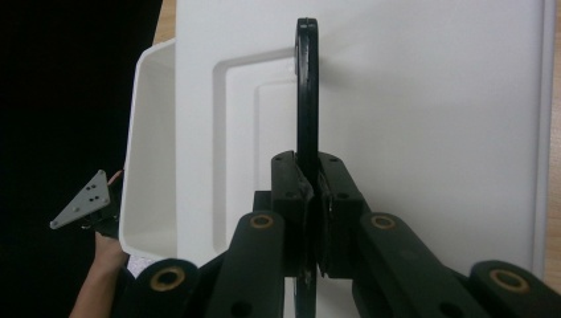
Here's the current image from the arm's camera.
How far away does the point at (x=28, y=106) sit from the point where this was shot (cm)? 86.0 centimeters.
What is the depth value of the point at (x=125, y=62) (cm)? 100.9 centimeters.
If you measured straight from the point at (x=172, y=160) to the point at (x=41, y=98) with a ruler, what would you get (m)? 0.778 meters.
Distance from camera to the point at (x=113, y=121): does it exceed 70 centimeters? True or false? True.
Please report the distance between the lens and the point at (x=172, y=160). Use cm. 39.7 centimeters.
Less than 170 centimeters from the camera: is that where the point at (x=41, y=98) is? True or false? True.
